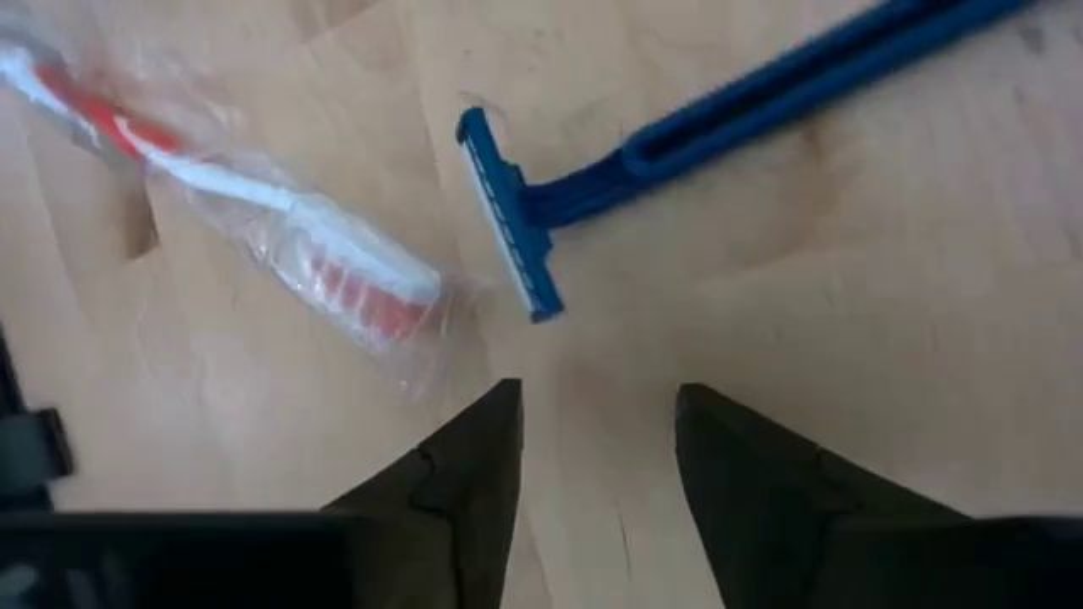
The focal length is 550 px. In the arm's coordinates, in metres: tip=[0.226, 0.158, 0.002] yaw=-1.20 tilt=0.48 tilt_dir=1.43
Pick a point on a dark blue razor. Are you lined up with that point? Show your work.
Dark blue razor: at (559, 186)
Where the gripper would land: (606, 394)
Offset right in the picture ≈ -0.009 m
Offset up in the picture ≈ 0.042 m
Picture right, in the arm's axes = (cos(yaw), sin(yaw)) = (cos(-1.20), sin(-1.20)) = (0.362, -0.932)
Picture up, in the arm's axes = (-sin(yaw), cos(yaw)) = (0.932, 0.362)
Move = offset right × picture right + offset up × picture up = -0.009 × (0.362, -0.932) + 0.042 × (0.932, 0.362) = (0.036, 0.024) m
Target = tip + move = (0.226, 0.158) + (0.036, 0.024) = (0.262, 0.182) m
Distance to move = √(0.036² + 0.024²) = 0.043 m
Lined up (within 0.02 m)? 0.043 ≥ 0.02, so no
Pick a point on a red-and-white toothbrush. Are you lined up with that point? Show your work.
Red-and-white toothbrush: at (254, 193)
Where the gripper would land: (606, 394)
Offset right in the picture ≈ -0.093 m
Offset up in the picture ≈ 0.044 m
Picture right, in the arm's axes = (cos(yaw), sin(yaw)) = (cos(-1.20), sin(-1.20)) = (0.362, -0.932)
Picture up, in the arm's axes = (-sin(yaw), cos(yaw)) = (0.932, 0.362)
Move = offset right × picture right + offset up × picture up = -0.093 × (0.362, -0.932) + 0.044 × (0.932, 0.362) = (0.007, 0.103) m
Target = tip + move = (0.226, 0.158) + (0.007, 0.103) = (0.233, 0.261) m
Distance to move = √(0.007² + 0.103²) = 0.103 m
Lined up (within 0.02 m)? 0.103 ≥ 0.02, so no
